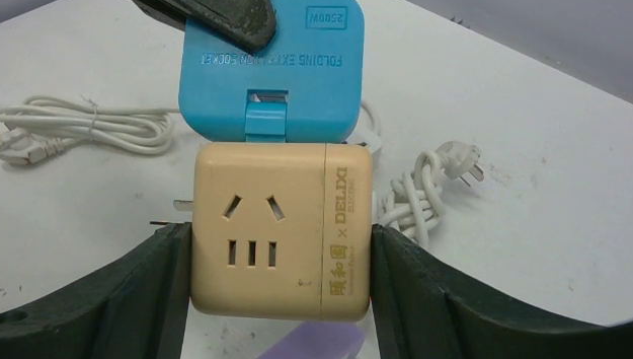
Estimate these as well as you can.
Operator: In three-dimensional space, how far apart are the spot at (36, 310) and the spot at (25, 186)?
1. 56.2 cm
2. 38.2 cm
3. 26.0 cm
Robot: 2
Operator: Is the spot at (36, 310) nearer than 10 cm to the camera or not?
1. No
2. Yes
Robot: 2
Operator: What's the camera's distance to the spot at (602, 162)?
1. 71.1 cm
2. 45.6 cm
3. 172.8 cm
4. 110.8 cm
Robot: 2
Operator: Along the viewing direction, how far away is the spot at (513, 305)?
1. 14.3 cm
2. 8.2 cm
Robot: 2
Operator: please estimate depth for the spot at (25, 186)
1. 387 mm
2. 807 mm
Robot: 1
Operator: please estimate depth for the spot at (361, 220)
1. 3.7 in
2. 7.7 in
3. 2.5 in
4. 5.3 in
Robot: 4
